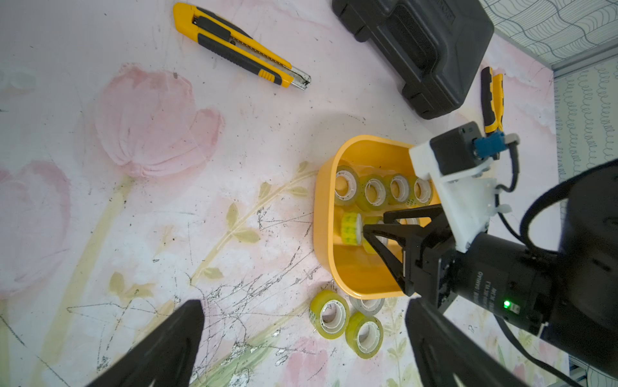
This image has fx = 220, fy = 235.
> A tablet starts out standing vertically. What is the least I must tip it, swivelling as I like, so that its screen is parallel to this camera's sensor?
~67 degrees
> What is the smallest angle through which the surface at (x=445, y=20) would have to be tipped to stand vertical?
~90 degrees
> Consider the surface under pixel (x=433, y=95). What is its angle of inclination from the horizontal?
~88 degrees
